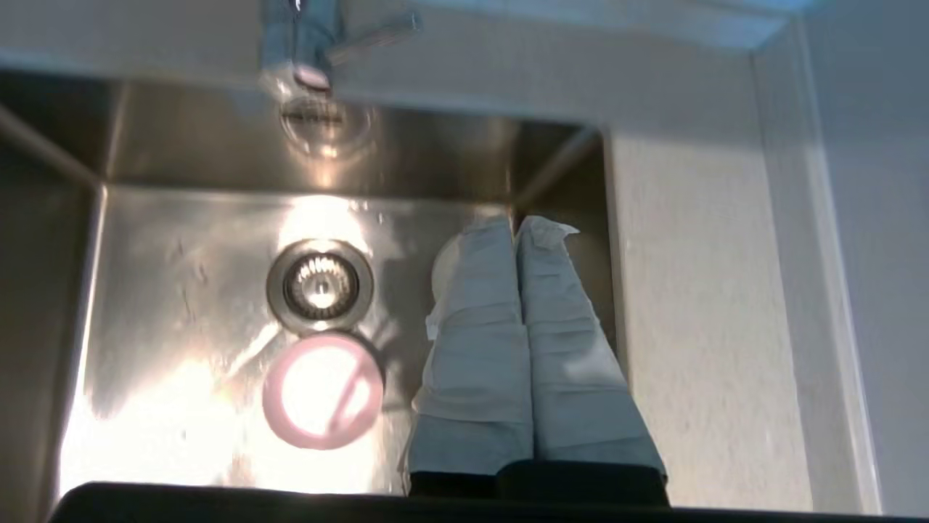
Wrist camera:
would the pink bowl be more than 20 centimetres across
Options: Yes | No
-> No
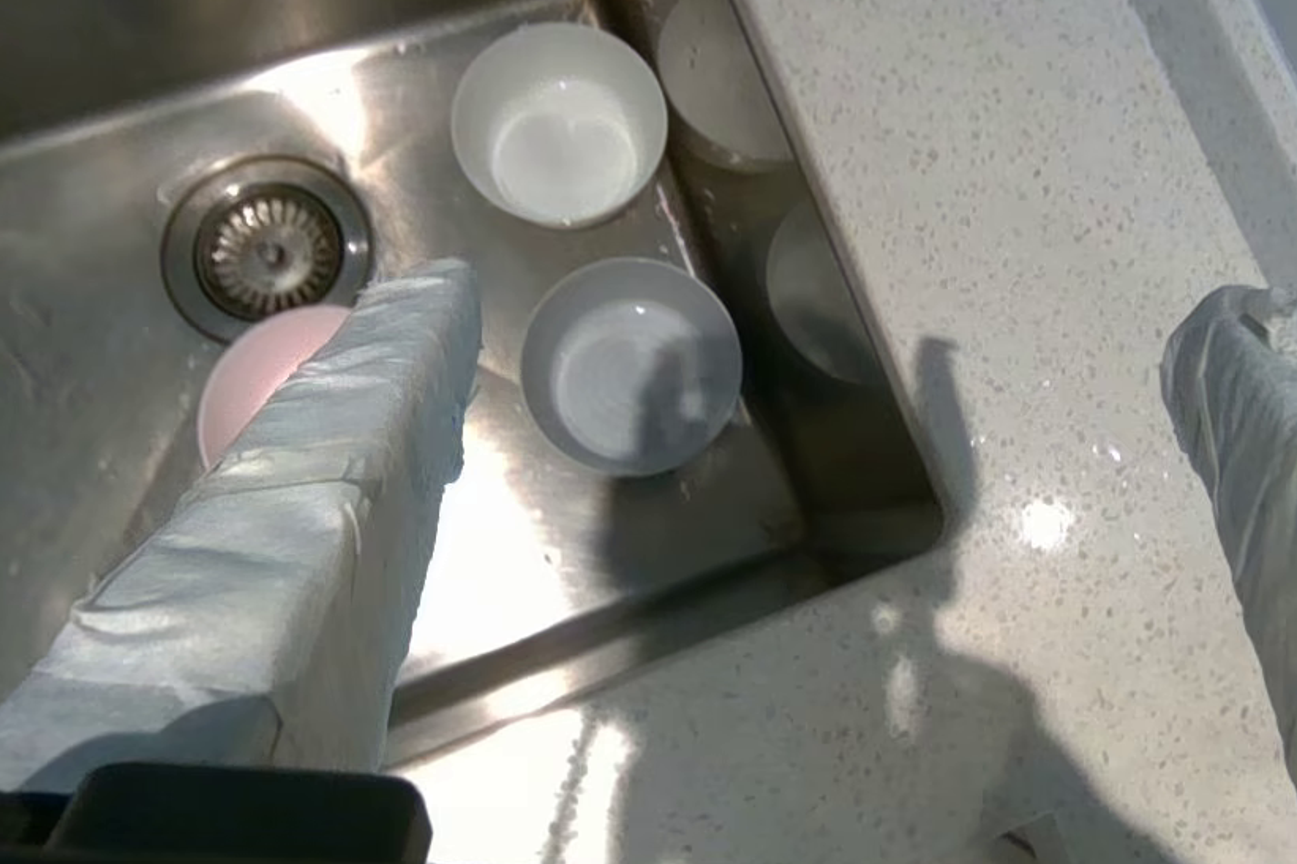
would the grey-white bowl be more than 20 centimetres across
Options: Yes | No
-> No
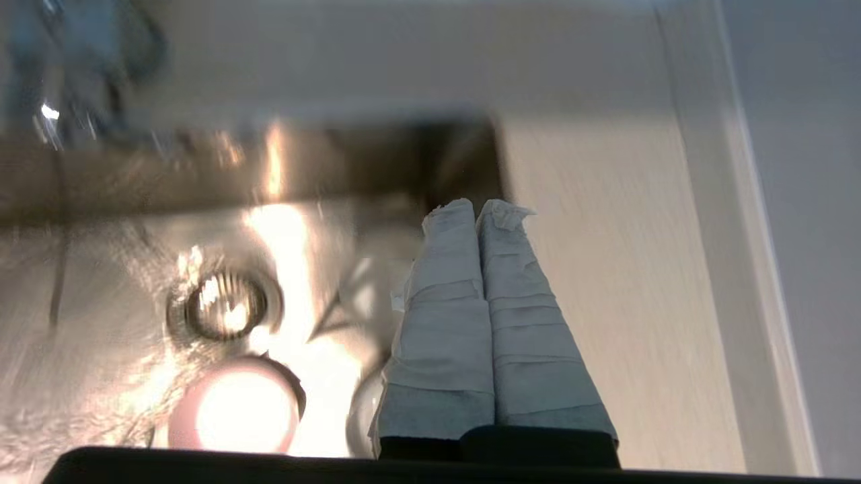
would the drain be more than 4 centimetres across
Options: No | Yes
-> Yes
